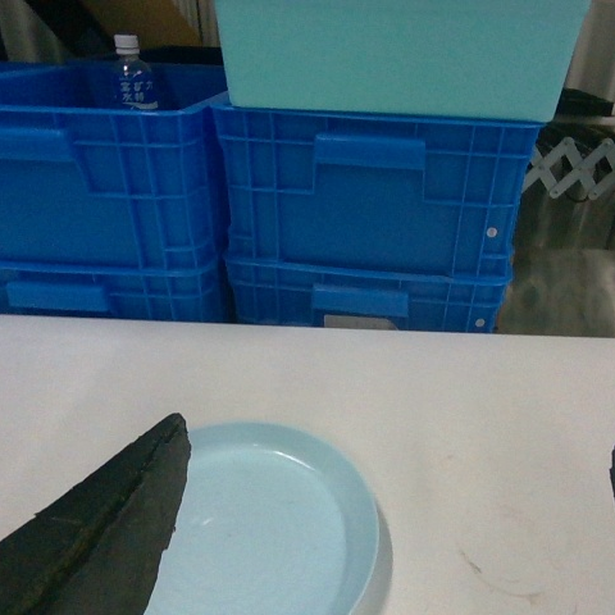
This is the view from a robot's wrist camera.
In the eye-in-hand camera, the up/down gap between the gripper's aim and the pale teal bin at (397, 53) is 5.0 cm up.
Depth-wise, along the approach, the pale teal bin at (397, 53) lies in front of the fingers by 41.7 cm.
